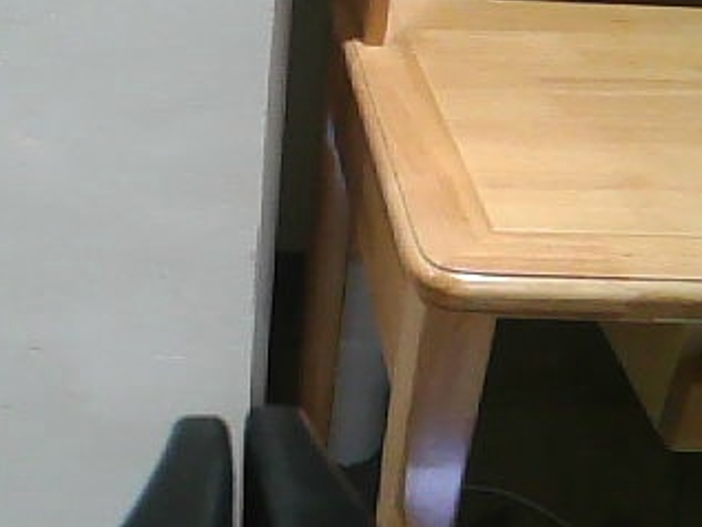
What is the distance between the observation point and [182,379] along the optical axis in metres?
0.857

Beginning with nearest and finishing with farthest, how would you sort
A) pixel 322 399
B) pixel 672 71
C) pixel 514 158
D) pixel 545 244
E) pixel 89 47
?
pixel 545 244, pixel 514 158, pixel 89 47, pixel 672 71, pixel 322 399

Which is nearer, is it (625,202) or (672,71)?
(625,202)

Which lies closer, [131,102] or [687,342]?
[687,342]

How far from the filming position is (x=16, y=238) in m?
0.769

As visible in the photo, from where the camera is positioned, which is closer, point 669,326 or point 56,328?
point 669,326

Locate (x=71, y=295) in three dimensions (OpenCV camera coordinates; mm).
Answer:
(-206, 25, 802)

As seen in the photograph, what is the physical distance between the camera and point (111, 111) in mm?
734

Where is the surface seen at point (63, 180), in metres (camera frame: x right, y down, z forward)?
(-0.200, -0.058, 0.752)

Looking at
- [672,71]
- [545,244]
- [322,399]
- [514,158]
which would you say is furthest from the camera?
[322,399]

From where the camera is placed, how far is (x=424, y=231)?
53.3cm

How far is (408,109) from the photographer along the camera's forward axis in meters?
0.658

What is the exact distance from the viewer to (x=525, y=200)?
556 millimetres

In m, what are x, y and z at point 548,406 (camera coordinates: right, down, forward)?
(0.259, 0.189, 1.514)

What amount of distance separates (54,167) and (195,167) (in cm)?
9.9

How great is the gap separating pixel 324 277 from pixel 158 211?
235 millimetres

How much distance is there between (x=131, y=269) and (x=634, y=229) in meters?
0.372

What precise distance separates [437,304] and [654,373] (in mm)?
166

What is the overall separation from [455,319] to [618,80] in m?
0.308

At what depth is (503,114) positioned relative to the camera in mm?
642

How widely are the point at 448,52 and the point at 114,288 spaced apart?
0.297 metres

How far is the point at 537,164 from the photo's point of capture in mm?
587

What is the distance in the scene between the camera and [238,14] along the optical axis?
71.5cm
